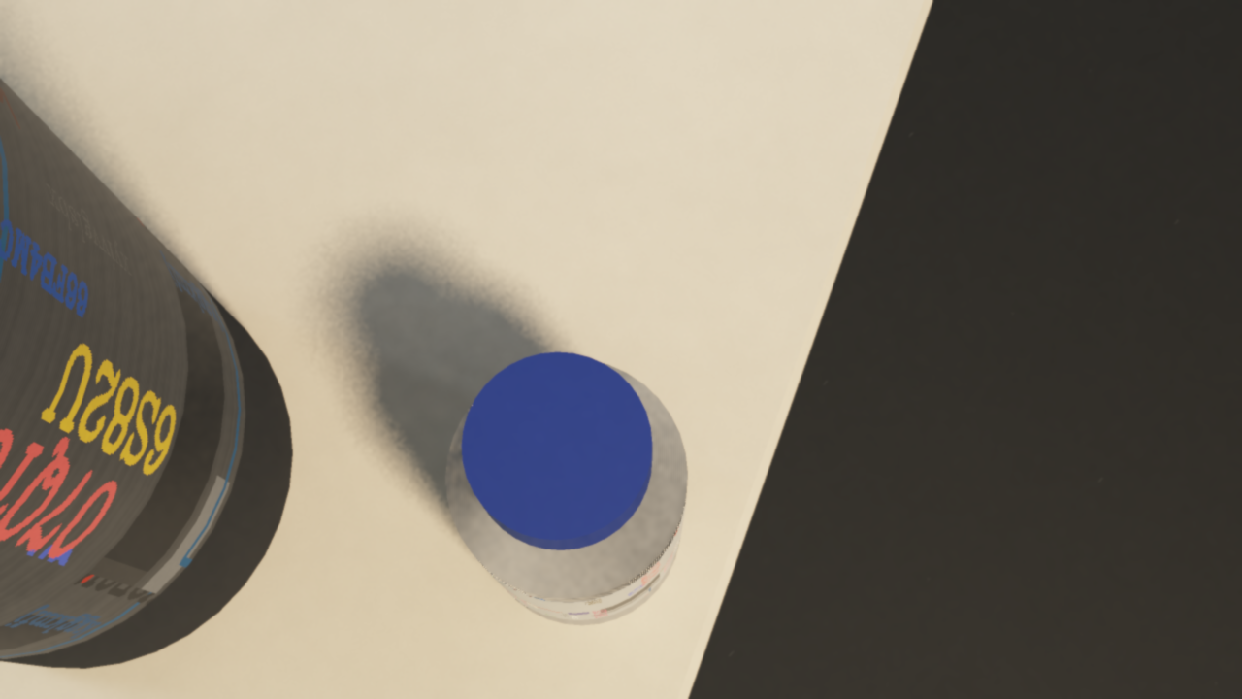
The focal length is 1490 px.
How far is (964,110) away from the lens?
1.208 metres

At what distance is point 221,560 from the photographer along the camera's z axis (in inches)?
11.72

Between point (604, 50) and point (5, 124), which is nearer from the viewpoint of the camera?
point (5, 124)

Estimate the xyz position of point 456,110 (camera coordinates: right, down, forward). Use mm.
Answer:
(-38, -56, 347)

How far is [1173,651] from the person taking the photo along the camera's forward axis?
3.597 feet

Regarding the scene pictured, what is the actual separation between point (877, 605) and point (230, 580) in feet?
2.809

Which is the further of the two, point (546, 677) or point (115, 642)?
point (546, 677)

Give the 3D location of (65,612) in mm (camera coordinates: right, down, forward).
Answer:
(-94, 45, 254)

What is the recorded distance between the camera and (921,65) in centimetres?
121.9

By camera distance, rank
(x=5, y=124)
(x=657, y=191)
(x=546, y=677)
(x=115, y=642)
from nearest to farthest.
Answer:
(x=5, y=124) < (x=115, y=642) < (x=546, y=677) < (x=657, y=191)

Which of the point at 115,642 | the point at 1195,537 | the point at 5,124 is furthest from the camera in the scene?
the point at 1195,537

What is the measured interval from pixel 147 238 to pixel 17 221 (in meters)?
0.067

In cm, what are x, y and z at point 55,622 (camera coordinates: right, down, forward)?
(-9.7, 4.7, 25.7)

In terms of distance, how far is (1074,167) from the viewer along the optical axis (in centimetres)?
119.4

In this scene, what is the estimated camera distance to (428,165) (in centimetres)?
34.4

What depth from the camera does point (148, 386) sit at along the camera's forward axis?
23.4cm

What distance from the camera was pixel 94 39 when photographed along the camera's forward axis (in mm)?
354

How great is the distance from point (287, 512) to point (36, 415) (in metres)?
0.128

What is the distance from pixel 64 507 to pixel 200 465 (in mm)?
45

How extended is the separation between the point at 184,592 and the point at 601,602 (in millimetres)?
84

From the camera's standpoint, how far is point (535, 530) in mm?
231

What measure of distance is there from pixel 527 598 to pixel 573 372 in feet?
0.183
